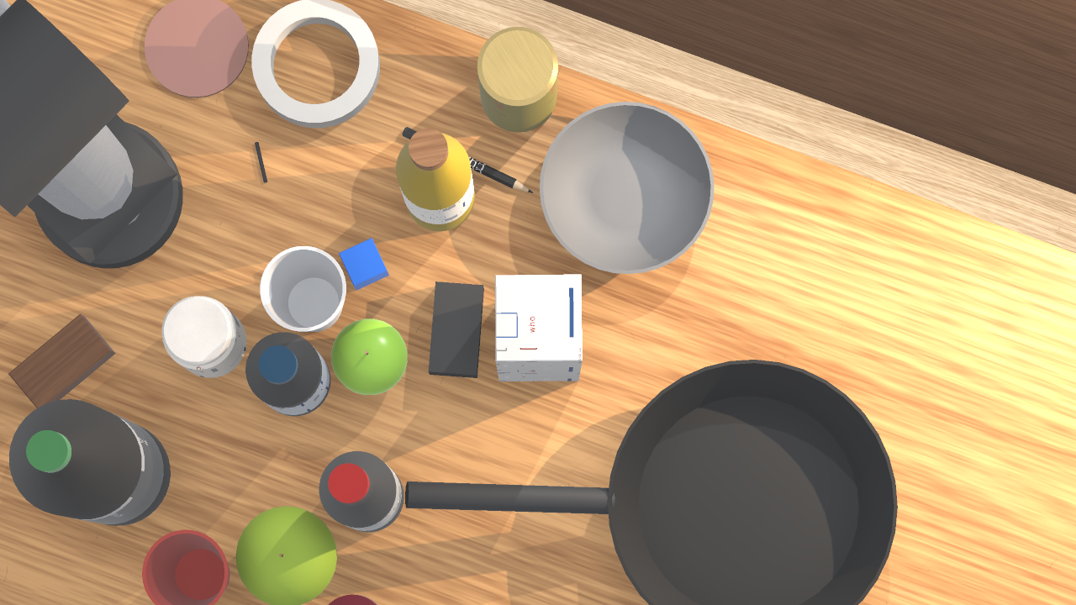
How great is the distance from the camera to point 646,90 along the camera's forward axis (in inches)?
120.98

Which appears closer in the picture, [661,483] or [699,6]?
[661,483]

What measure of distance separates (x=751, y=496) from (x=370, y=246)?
0.385 m

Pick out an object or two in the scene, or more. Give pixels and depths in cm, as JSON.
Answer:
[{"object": "bottle", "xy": [361, 491], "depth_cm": 188.3}, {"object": "cup", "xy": [185, 570], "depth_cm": 210.1}]

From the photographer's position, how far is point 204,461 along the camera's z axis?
211.6 cm

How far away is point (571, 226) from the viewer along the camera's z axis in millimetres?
2125

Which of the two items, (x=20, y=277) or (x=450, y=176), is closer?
(x=450, y=176)

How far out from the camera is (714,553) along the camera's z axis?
6.899 feet

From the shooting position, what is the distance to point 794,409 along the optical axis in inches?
83.37

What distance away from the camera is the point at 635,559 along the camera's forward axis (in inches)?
81.86

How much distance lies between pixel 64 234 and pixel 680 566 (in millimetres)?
579

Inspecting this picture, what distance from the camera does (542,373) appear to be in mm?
2054

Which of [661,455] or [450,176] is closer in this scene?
[450,176]

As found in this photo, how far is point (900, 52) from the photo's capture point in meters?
2.721

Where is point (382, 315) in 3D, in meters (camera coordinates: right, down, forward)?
(-0.132, 0.011, 2.132)

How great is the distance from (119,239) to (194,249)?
6.8 centimetres

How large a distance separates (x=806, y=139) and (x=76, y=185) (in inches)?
57.56

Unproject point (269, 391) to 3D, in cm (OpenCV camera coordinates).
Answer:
(-21.6, 7.2, 200.9)
